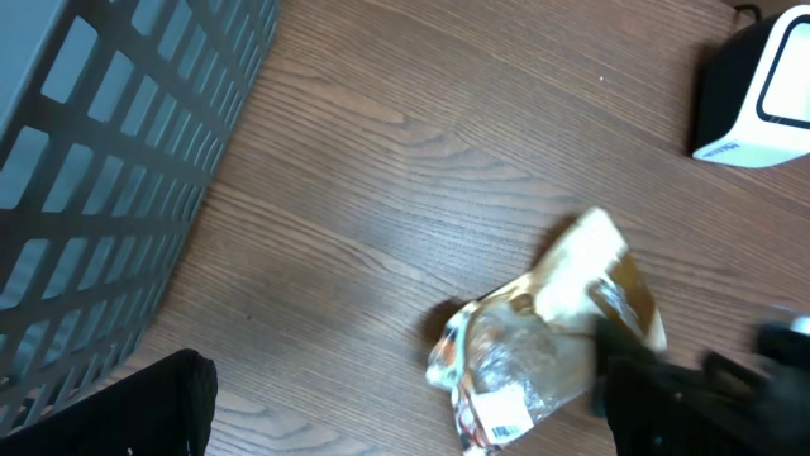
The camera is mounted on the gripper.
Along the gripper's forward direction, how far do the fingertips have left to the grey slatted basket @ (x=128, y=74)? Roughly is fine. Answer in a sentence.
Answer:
The forward offset of the grey slatted basket @ (x=128, y=74) from the gripper's fingertips along the gripper's pointing direction is 10 centimeters.
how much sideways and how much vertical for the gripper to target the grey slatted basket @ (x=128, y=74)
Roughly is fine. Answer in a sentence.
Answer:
Pointing the fingers straight at the grey slatted basket @ (x=128, y=74) calls for a shift of 11 centimeters left and 6 centimeters up.
